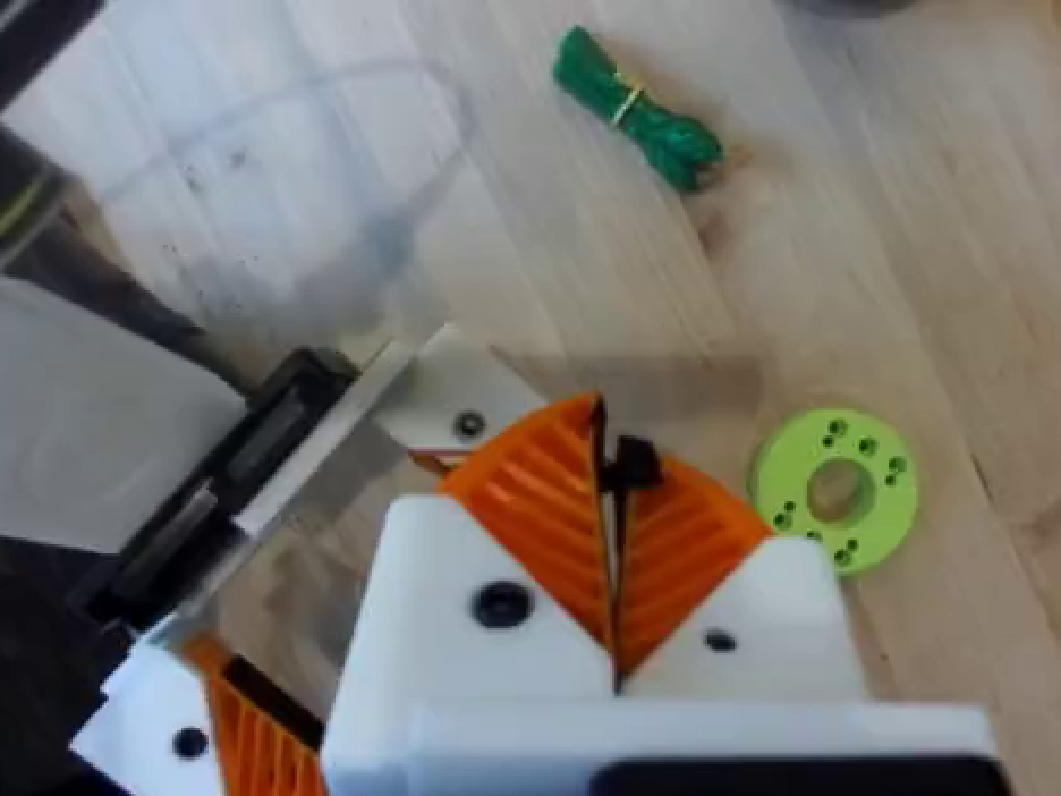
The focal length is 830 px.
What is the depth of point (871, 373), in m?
0.46
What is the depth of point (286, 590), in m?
0.44
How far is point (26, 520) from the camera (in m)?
0.20
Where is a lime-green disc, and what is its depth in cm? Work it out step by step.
Position in the image: (839, 441)
Endpoints: (770, 437), (908, 529)
Apparent size = sqrt((908 - 770)^2 + (529 - 437)^2) = 166 px
Physical size ≈ 8.9 cm
Depth = focal length * physical size / apparent size = 830 * 8.9 / 166 = 44.5 cm
